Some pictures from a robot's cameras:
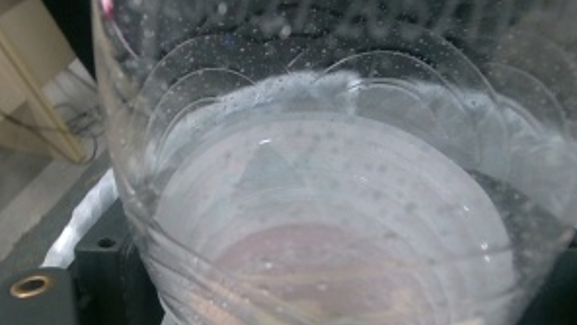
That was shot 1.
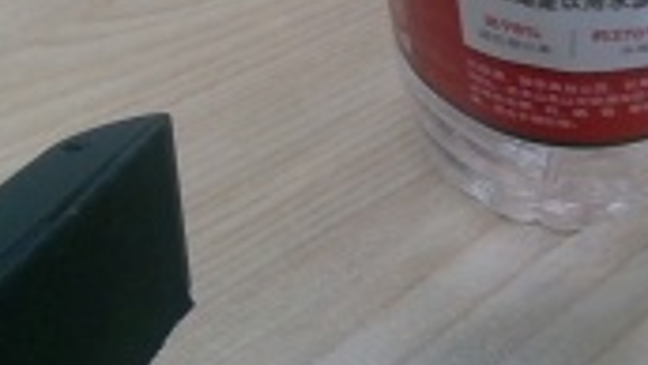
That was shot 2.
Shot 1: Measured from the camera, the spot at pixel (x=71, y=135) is 1.6m away.
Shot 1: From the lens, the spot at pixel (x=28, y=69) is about 1.4m away.
